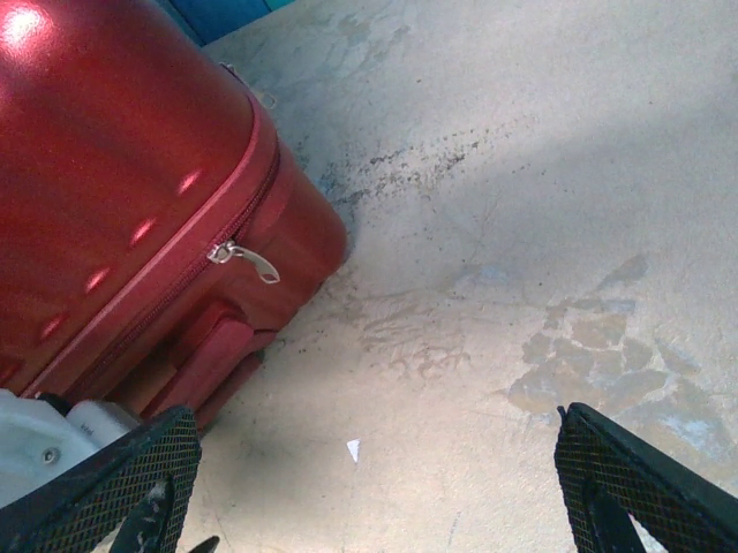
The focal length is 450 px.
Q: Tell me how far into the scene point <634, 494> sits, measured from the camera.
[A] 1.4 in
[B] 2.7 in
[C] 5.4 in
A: [B]
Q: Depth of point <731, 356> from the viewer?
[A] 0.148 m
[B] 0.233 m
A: [B]
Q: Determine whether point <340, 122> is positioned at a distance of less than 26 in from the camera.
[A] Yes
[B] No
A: [A]
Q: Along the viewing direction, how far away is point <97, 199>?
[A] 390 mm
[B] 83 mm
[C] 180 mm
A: [C]
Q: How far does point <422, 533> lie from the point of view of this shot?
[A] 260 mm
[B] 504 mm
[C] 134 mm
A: [A]
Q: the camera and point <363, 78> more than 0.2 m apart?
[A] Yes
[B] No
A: [A]
